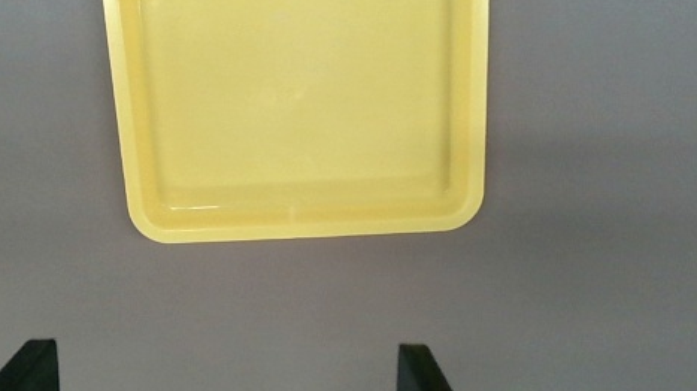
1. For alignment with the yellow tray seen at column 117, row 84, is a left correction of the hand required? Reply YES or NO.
YES
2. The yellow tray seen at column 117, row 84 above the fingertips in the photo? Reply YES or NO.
YES
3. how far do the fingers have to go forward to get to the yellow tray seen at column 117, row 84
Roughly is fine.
about 37cm
